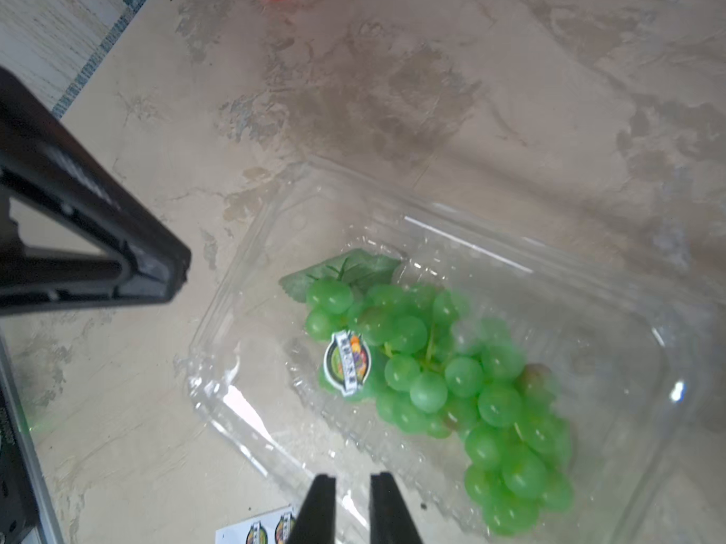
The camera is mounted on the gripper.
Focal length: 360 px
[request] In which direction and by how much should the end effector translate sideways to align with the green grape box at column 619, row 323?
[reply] Right 0.144m.
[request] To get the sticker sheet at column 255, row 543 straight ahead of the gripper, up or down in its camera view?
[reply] Down.
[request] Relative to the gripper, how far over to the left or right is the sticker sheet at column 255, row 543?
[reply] Left 0.068m.
